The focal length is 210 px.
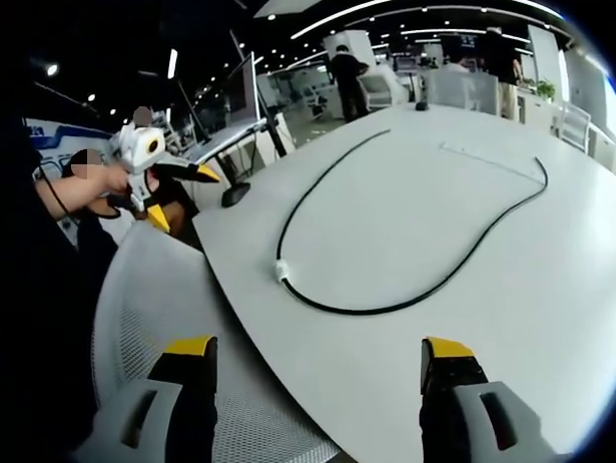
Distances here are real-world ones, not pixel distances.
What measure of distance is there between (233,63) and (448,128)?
5.46 metres

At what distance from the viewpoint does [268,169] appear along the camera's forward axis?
2.129 feet

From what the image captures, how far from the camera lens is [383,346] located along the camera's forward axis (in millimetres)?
180

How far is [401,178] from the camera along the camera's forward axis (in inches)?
15.20

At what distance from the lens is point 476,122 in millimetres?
536

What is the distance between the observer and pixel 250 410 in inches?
5.63

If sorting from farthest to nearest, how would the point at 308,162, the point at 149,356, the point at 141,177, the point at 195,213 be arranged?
the point at 195,213 > the point at 308,162 > the point at 141,177 > the point at 149,356

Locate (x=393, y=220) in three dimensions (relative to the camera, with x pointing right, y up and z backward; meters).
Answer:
(0.131, 0.017, -0.309)

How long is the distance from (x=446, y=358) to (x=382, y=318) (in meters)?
0.14

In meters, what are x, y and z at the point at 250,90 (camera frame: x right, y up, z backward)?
(-0.182, 0.447, -0.549)

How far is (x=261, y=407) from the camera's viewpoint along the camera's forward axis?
0.495ft

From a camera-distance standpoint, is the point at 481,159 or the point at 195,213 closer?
the point at 481,159

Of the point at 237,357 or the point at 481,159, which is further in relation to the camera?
the point at 481,159

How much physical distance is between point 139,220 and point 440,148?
0.70 m

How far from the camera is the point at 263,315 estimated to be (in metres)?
0.26

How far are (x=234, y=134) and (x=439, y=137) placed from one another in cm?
61.1

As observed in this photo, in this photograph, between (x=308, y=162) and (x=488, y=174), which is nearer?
(x=488, y=174)

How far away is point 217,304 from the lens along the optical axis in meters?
0.30

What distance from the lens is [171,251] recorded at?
34.4 centimetres

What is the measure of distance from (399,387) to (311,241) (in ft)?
0.80

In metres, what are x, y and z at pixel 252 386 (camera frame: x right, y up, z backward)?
(-0.059, -0.163, -0.176)

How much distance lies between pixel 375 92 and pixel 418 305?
3097mm

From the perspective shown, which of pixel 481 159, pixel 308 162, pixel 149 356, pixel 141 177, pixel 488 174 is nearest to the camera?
pixel 149 356
